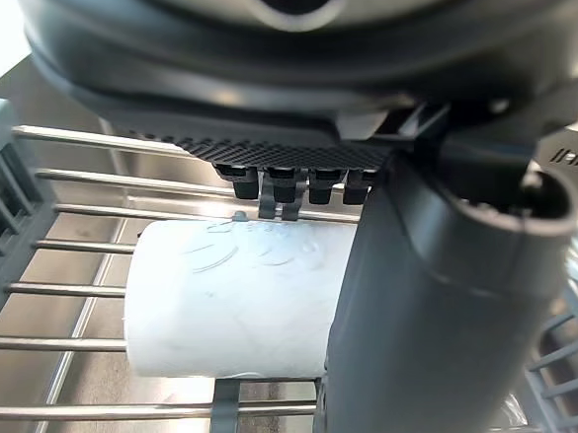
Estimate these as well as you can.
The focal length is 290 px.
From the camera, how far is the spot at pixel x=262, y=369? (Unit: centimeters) The spot at pixel x=262, y=369 has a depth from the camera of 12 cm.
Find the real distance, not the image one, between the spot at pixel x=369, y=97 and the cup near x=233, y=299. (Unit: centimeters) A string stretched from the spot at pixel x=369, y=97 to the cup near x=233, y=299 would measure 9 cm.
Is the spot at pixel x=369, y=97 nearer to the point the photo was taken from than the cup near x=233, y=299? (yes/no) Yes.
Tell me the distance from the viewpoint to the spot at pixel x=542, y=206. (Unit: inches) The spot at pixel x=542, y=206 has a depth from the camera of 2 in.
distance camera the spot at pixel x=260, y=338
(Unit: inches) The distance between the lens and the spot at pixel x=260, y=338 is 5 in.
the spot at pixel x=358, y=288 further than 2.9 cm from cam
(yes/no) Yes.
